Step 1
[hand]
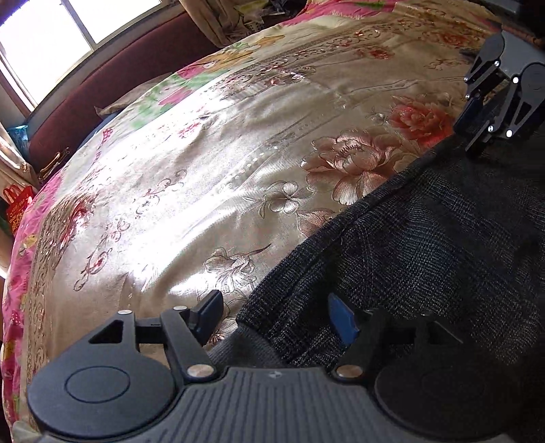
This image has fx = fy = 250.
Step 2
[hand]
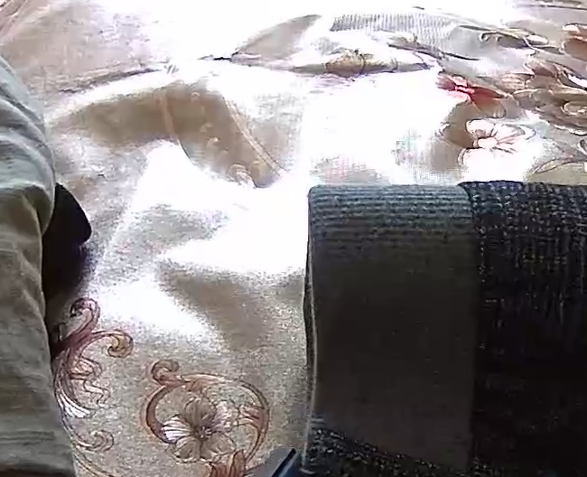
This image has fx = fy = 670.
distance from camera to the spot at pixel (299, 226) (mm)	254
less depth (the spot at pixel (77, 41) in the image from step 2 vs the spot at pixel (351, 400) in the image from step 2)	spot at pixel (351, 400) in the image from step 2
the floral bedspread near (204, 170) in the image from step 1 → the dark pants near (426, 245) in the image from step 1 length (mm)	256
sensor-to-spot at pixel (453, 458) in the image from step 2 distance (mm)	142
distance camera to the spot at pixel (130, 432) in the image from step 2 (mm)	192
